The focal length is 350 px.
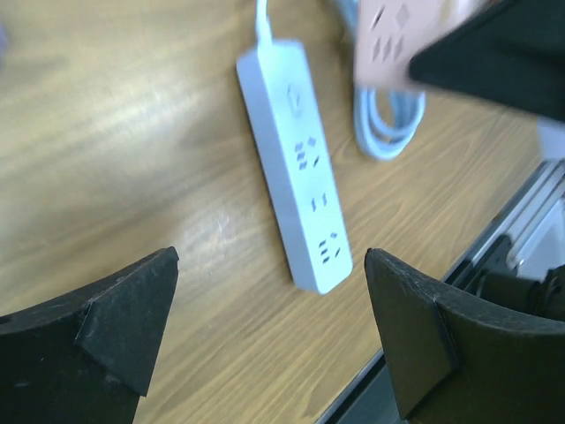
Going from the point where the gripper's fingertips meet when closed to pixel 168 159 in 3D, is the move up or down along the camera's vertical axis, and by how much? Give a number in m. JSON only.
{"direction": "up", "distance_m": 0.052}

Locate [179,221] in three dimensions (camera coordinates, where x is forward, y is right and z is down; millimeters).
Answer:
(218, -67, 3)

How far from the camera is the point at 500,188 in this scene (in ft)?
1.536

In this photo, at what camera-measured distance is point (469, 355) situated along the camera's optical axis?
6.8 cm

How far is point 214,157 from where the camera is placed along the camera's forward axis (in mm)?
230

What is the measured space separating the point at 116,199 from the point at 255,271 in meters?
0.106

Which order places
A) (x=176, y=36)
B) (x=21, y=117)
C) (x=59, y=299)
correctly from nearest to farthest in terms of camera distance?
(x=59, y=299)
(x=21, y=117)
(x=176, y=36)

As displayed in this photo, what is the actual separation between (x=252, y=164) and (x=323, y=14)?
142mm

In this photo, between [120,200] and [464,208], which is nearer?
[120,200]

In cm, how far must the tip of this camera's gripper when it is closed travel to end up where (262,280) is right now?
11.1

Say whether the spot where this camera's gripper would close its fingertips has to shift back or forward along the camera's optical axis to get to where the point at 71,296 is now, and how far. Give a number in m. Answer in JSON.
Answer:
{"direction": "back", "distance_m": 0.056}

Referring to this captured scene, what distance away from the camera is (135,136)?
0.201m

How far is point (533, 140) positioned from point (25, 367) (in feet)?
2.128

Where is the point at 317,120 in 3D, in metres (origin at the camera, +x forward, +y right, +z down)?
(0.242, 0.023, -0.067)

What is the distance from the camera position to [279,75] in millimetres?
223

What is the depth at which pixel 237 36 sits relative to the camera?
0.236 meters

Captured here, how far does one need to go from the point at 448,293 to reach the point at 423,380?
0.024 m

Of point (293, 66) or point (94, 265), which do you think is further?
point (293, 66)

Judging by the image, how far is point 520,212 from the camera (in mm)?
503

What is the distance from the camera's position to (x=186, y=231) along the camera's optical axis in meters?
0.221

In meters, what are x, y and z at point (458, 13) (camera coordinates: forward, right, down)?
(0.149, 0.076, -0.089)

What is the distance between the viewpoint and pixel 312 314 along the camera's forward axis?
0.933 ft

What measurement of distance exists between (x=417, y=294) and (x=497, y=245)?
0.443m

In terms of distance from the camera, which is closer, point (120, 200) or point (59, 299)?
point (59, 299)

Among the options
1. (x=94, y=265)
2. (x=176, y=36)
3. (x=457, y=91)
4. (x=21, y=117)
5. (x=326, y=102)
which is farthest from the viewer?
(x=326, y=102)

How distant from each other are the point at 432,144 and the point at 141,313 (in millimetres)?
348

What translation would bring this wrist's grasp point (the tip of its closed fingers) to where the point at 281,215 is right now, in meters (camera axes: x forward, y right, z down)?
(0.096, 0.003, -0.017)
